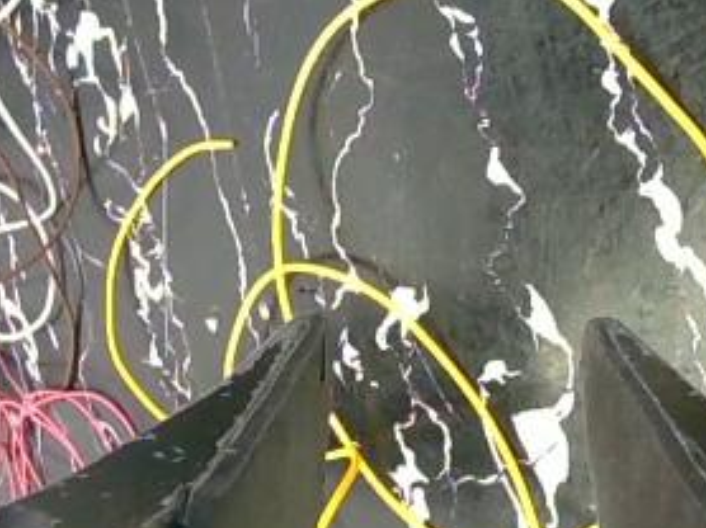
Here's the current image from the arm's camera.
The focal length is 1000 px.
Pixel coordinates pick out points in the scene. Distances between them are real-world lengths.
Q1. How far is the spot at <384, 486> from the spot at <245, 82>?
A1. around 114 mm

Q2. Is the spot at <59, 437> more remote from the camera than the spot at <671, 465>? (yes/no)
A2. yes

Q3. Of the two, the spot at <245, 82> and the spot at <189, 374>, which one is farther back?
A3. the spot at <189, 374>

Q4. From the camera's point of view, which is nearer: the spot at <384, 486> or the spot at <697, 125>?
A4. the spot at <697, 125>

Q5. How far from the spot at <59, 437> is the spot at <671, 465>?
A5. around 339 mm

Q6. Tell me the distance between the camera and the spot at <359, 227>.
A6. around 252 mm

